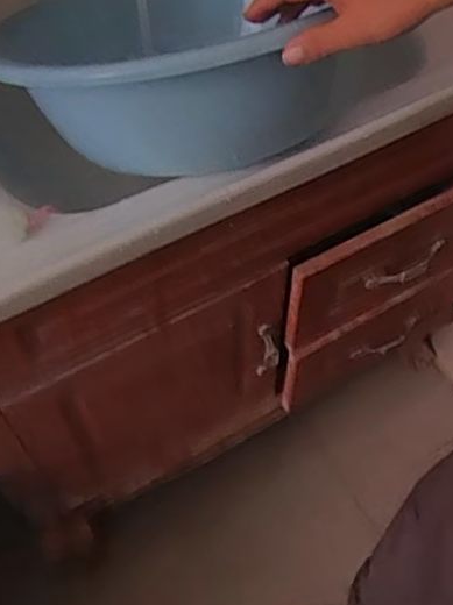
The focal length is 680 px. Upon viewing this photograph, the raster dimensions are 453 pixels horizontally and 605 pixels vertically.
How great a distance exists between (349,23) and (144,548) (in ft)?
3.266

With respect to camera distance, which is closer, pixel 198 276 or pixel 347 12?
pixel 347 12

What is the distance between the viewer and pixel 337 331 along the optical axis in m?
0.897

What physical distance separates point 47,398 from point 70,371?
3.9 centimetres

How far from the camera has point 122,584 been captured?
1.166m

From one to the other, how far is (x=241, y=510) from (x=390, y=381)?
386 mm

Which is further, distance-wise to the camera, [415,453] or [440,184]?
[415,453]

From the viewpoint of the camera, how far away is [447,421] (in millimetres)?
1339

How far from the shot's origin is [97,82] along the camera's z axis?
49.4cm

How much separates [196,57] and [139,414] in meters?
0.489

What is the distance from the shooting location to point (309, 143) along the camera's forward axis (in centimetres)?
61.3

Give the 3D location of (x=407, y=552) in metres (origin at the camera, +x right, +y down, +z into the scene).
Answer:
(0.183, 0.251, 0.695)

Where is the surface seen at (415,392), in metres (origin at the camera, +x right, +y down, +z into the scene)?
(0.378, 0.179, 1.358)

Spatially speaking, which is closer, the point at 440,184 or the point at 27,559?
the point at 440,184

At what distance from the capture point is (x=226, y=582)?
1226 millimetres

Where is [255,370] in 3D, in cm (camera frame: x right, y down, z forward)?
(4.2, 9.5, 96.2)

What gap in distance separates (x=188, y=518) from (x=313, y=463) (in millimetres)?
257

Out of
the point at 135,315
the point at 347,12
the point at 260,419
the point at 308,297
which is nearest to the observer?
the point at 347,12

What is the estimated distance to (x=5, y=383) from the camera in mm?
645

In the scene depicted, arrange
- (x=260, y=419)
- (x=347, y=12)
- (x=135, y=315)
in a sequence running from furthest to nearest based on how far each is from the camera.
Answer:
(x=260, y=419), (x=135, y=315), (x=347, y=12)

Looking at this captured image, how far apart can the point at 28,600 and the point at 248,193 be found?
0.824 meters

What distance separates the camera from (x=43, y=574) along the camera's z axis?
111.4cm

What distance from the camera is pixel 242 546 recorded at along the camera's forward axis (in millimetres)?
1251
